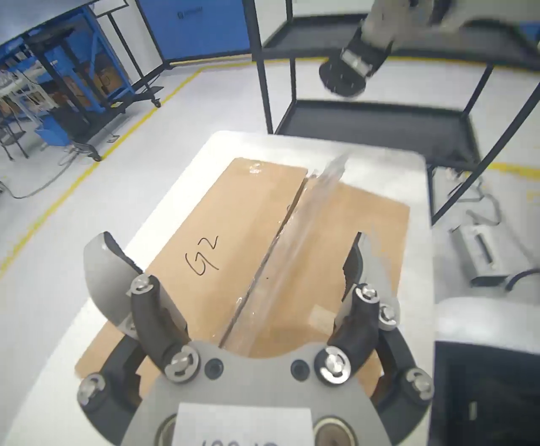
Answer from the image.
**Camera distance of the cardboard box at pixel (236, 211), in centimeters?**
24.0 centimeters

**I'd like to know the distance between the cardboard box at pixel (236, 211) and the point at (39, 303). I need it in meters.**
1.681 meters

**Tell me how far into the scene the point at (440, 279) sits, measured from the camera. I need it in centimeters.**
84.2 centimeters

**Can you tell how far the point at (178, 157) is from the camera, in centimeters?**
171.0 centimeters

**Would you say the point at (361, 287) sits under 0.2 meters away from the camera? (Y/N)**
Y

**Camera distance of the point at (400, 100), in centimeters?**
160.2 centimeters

